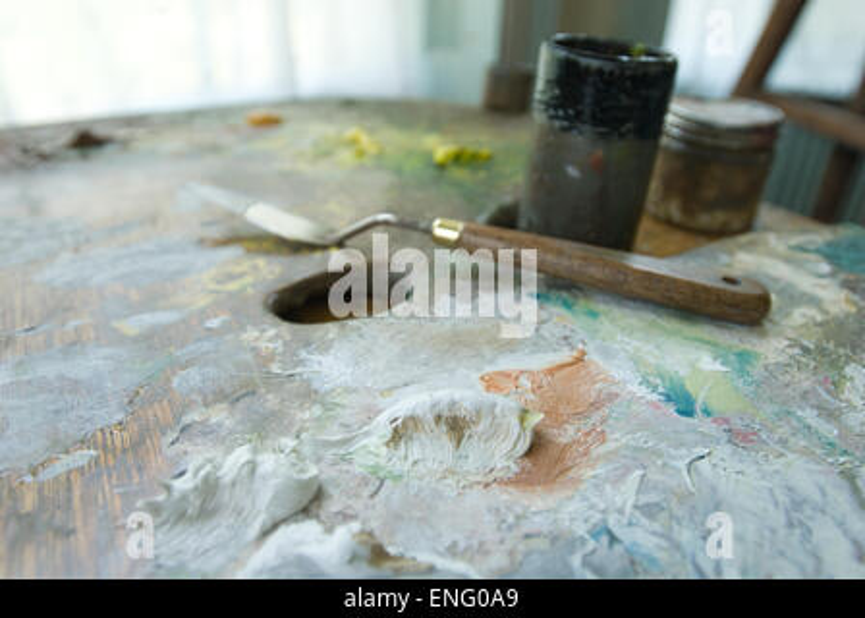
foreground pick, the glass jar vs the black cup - the black cup
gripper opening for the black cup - 64 millimeters
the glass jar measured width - 67 millimeters
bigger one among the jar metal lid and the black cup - the black cup
